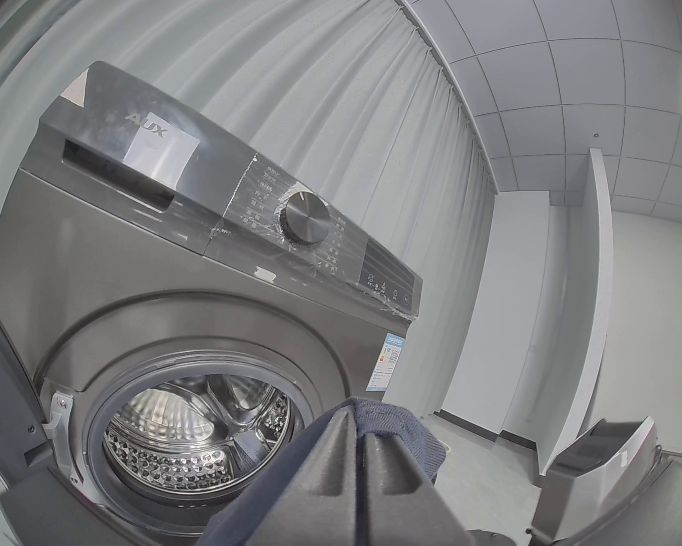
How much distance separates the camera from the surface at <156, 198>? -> Its depth is about 16.5 cm.
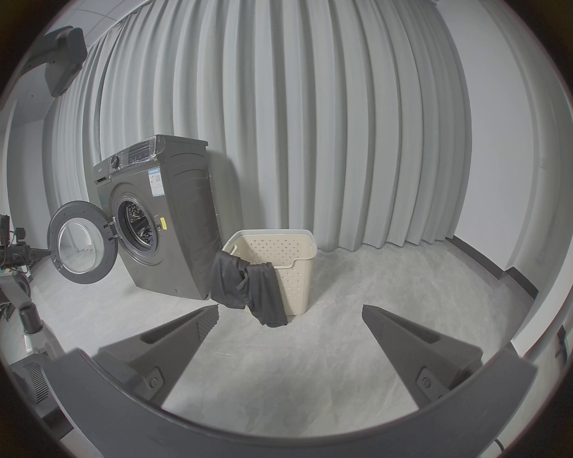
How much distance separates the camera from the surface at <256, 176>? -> Its depth is about 105.5 cm.
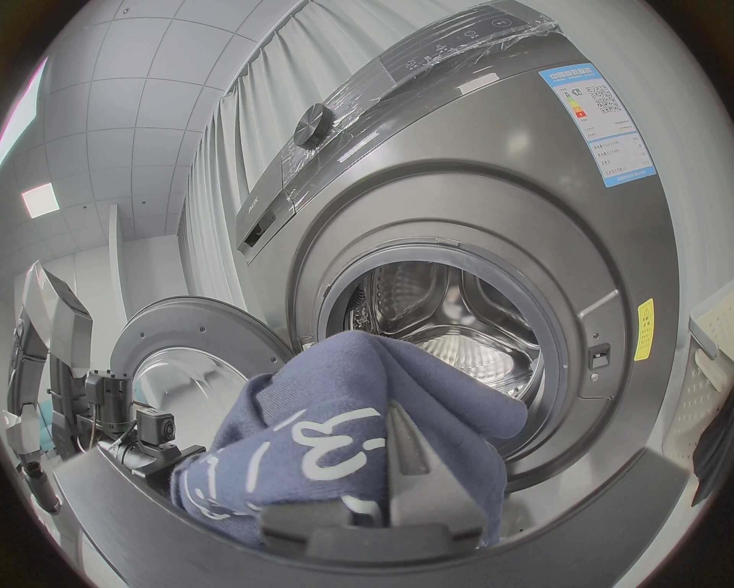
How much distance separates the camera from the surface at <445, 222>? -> Its depth is about 17.1 cm.
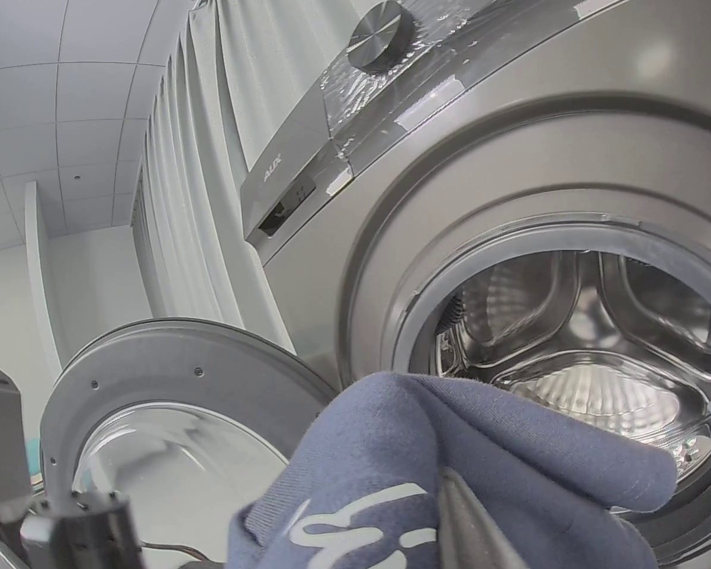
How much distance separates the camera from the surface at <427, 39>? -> Its depth is about 17.9 cm.
